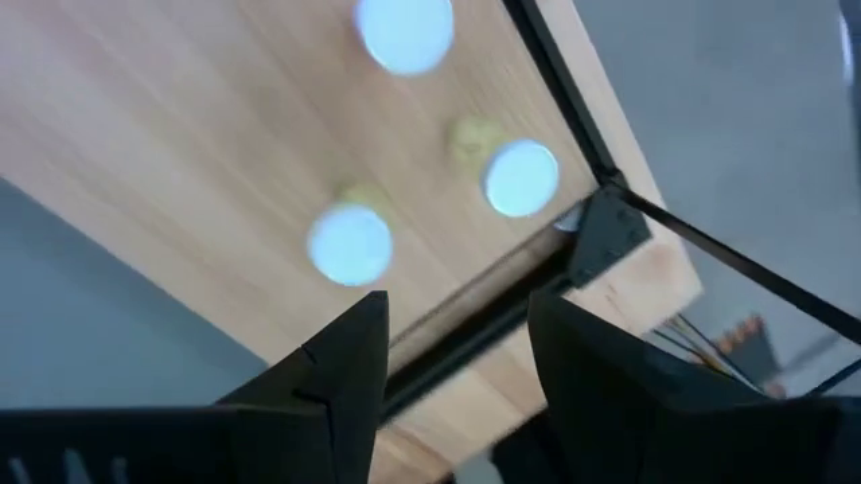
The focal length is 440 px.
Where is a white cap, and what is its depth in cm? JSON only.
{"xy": [405, 27], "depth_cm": 11.8}
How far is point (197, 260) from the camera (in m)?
0.197
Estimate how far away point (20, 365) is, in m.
0.244
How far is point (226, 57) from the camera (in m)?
0.164
